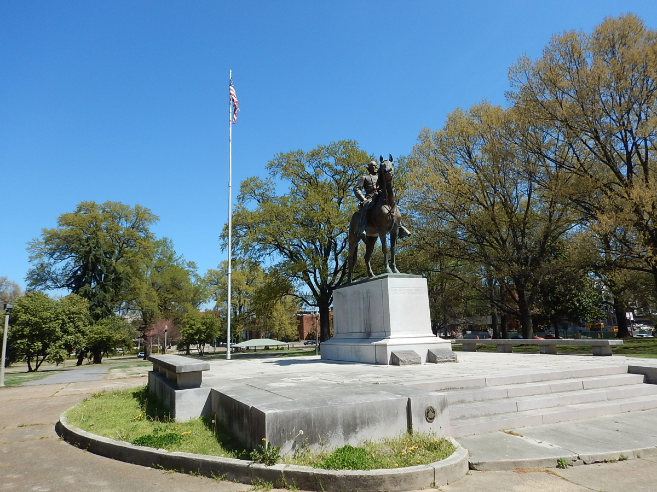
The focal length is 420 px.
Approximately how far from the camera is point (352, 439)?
199 inches

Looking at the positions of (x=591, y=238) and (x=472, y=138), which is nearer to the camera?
(x=591, y=238)

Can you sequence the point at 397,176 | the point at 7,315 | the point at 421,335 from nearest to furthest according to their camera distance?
the point at 421,335 < the point at 7,315 < the point at 397,176

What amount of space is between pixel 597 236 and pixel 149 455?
72.1ft

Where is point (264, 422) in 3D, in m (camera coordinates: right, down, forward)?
(-0.72, 1.97, 4.66)

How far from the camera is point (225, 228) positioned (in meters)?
33.2

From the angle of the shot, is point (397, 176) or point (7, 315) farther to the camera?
point (397, 176)

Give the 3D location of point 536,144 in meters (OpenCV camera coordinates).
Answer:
(11.84, -5.79, 23.81)

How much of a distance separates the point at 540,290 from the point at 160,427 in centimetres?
3069

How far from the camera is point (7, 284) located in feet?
214

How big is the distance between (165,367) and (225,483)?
479 centimetres

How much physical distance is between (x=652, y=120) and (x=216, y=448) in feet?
76.0

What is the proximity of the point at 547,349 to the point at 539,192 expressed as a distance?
11480 millimetres

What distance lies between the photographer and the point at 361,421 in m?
5.16

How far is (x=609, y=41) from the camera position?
2095 cm

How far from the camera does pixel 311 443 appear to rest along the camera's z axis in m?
4.85

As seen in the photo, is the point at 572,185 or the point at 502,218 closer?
the point at 572,185

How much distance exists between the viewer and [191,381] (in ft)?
24.3

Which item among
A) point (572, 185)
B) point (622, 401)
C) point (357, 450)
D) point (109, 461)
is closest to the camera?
point (357, 450)

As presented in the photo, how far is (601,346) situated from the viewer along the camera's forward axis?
1440 centimetres

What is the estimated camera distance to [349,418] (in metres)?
5.10

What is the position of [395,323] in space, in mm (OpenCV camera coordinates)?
(2010, 2358, 12633)

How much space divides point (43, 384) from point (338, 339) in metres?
13.5
